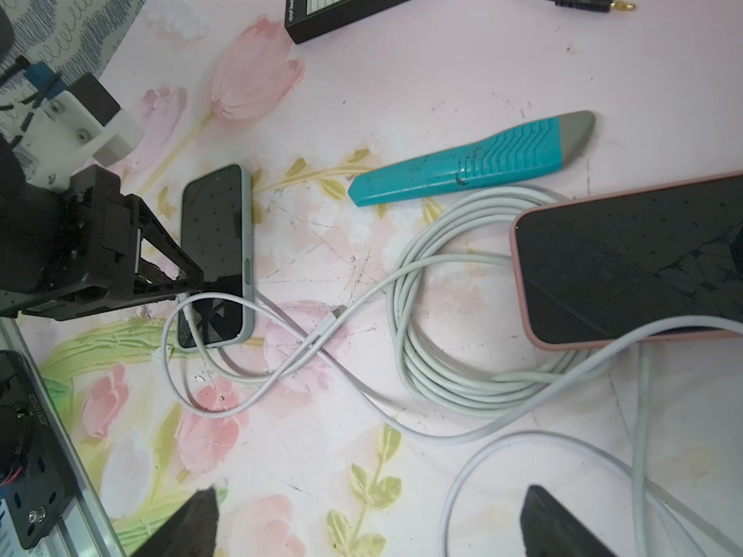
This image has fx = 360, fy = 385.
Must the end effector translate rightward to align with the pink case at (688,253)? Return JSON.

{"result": true}

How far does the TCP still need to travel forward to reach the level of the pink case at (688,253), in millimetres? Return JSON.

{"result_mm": 113}

